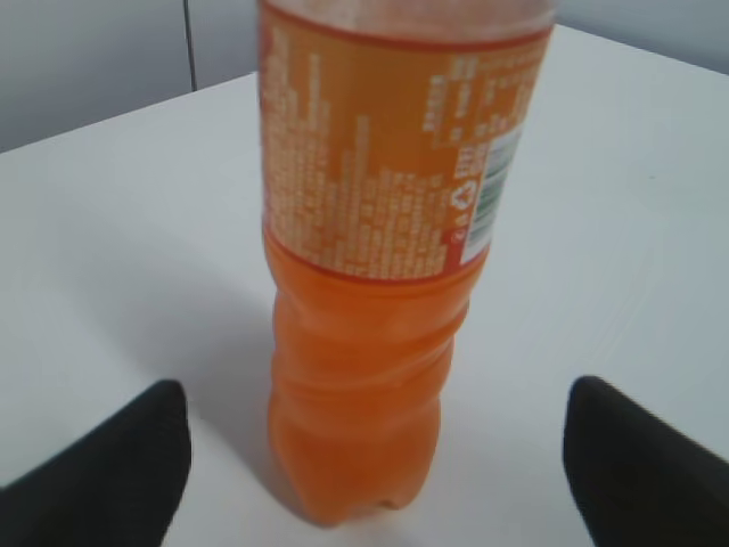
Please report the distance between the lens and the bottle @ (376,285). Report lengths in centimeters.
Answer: about 12 centimeters
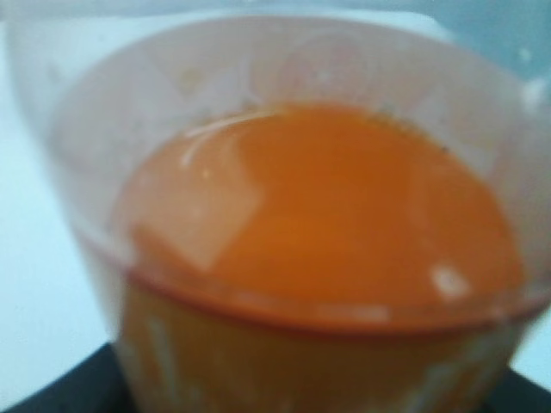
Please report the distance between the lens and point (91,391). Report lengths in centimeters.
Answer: about 7 centimeters
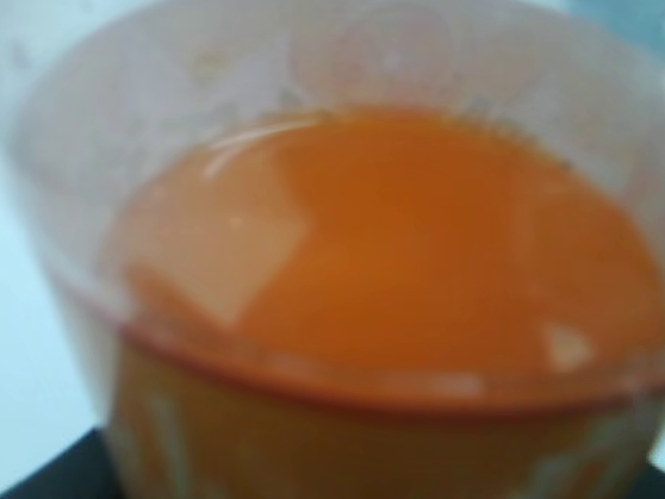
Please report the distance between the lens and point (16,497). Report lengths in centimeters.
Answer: about 7 centimeters
